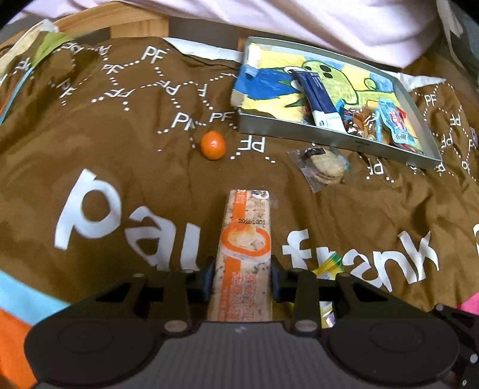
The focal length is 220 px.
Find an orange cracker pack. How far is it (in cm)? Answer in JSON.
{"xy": [242, 288], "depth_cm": 11.8}
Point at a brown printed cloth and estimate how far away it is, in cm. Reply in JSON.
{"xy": [110, 191], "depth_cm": 16.3}
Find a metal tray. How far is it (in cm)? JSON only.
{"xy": [255, 124], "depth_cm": 26.0}
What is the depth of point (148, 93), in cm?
23.9
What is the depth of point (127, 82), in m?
0.233
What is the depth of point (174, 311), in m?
0.065
